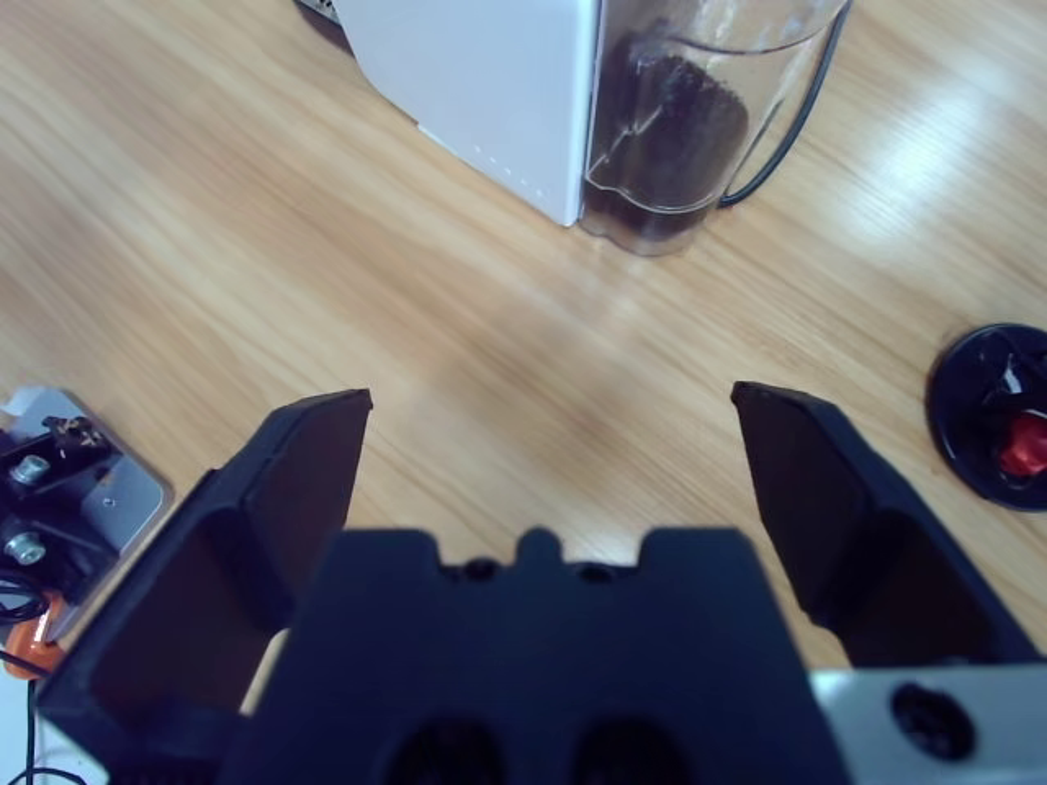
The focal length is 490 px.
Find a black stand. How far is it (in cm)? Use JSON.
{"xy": [990, 411], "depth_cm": 26.9}
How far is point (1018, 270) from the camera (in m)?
0.295
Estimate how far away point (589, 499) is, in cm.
27.6
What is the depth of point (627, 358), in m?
0.290
